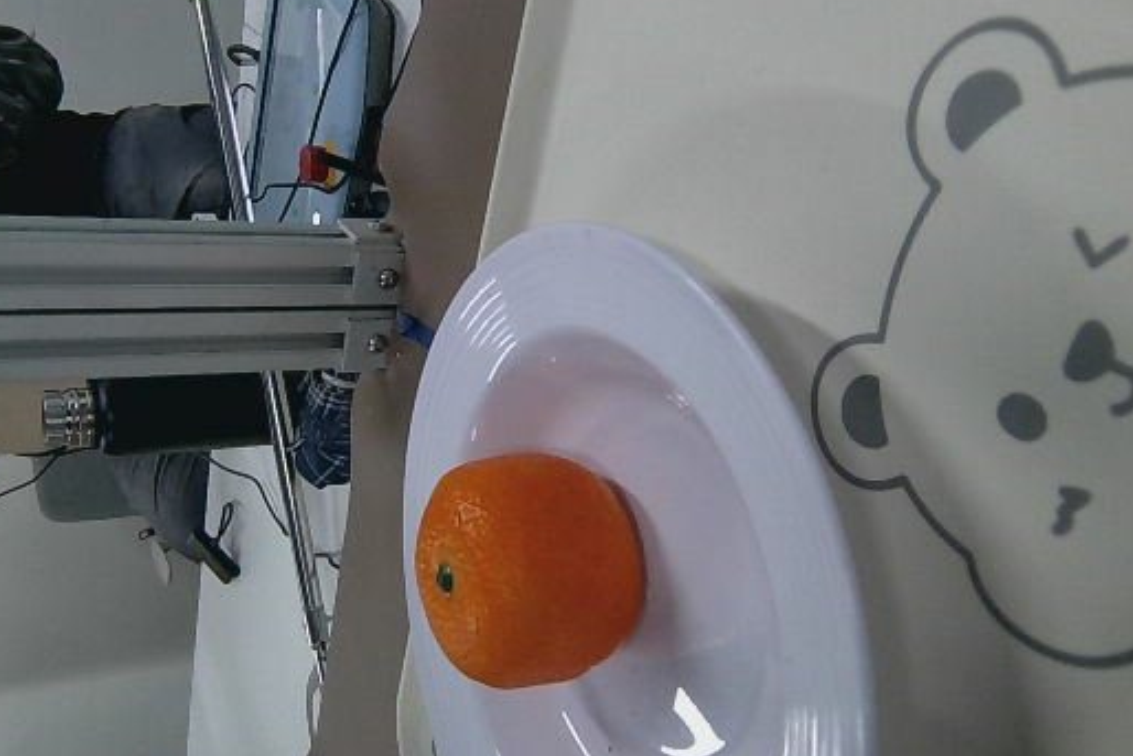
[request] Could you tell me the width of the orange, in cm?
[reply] 6.8 cm.
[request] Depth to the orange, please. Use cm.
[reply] 28.8 cm.
